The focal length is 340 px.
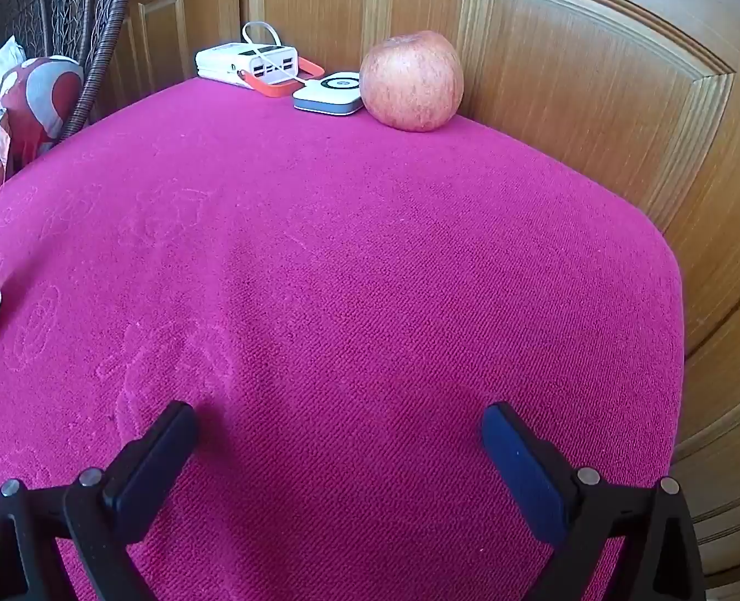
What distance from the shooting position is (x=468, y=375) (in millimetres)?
127

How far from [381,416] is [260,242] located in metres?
0.101

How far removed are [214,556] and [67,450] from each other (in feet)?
0.249

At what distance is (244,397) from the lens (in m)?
0.113

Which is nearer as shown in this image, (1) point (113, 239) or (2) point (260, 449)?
(2) point (260, 449)

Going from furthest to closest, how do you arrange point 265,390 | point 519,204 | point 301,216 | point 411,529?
point 519,204 > point 301,216 > point 265,390 > point 411,529

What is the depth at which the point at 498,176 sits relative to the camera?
0.213m

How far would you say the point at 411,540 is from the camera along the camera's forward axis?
0.089 metres

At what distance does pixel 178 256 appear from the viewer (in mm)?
151

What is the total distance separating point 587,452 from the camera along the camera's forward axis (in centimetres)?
10.7

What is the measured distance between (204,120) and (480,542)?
0.351m

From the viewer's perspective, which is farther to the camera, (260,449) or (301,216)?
(301,216)

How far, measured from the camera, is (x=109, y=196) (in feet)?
0.596

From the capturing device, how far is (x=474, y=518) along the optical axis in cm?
9.4

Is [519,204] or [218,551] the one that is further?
[519,204]

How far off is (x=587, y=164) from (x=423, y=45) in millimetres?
172

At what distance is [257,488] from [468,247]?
144 millimetres

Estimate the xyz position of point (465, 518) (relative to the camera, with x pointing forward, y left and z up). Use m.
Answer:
(0.094, -0.034, -0.072)

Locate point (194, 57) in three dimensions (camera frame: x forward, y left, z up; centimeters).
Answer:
(40.3, 28.2, 41.3)

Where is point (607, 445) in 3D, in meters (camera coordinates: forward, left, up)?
(0.109, -0.103, -0.060)

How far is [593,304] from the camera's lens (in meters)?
0.153

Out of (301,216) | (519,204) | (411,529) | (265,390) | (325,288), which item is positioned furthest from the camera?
(519,204)

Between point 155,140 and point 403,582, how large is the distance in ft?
1.116
